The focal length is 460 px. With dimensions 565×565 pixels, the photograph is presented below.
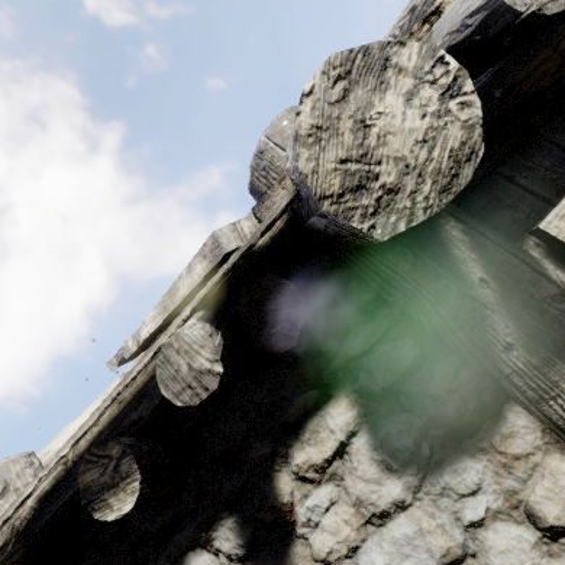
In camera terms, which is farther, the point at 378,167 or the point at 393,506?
the point at 393,506

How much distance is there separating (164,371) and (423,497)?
1.12 meters

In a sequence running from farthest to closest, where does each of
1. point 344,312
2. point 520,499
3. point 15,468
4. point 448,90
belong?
point 15,468, point 344,312, point 520,499, point 448,90

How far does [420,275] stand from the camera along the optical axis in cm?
192

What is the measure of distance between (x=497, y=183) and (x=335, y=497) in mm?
1586

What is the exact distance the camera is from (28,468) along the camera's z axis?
2.45m

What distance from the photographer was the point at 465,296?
1.83 m

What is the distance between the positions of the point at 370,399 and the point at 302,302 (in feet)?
1.66

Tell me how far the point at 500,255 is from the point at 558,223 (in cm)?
37

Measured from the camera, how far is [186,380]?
1502 millimetres

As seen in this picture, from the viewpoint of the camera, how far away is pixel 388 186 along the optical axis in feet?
4.67

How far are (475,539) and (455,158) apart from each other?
4.43 feet

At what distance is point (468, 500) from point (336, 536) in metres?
0.53

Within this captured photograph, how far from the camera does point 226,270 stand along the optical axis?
1.67 metres

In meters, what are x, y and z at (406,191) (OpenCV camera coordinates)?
(0.36, -0.26, 1.42)

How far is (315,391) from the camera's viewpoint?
80.4 inches

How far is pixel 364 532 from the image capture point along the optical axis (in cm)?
183

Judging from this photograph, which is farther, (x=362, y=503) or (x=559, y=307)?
(x=362, y=503)

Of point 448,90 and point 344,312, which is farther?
point 344,312

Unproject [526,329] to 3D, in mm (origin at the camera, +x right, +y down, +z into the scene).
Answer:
(863, 173, 1734)

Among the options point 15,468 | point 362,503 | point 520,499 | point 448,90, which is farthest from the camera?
point 15,468

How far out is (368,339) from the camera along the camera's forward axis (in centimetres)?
204

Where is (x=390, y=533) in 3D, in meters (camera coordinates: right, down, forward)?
(0.41, 0.98, 1.81)
